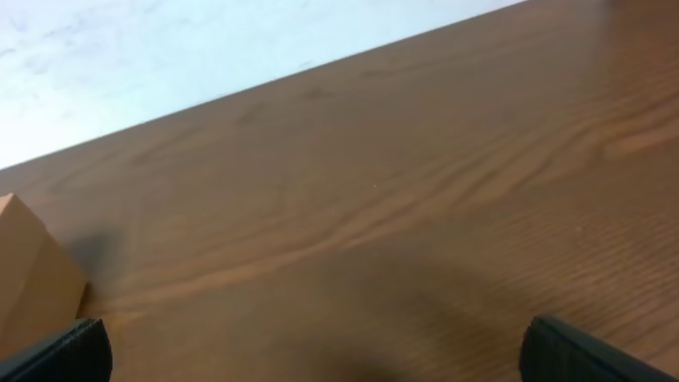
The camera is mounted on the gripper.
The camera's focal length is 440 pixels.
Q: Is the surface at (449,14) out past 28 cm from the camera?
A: Yes.
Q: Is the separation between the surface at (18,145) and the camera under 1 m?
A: Yes.
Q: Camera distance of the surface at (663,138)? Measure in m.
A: About 0.357 m.
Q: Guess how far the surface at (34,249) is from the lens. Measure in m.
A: About 0.302 m.
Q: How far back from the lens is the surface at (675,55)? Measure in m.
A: About 0.446 m.
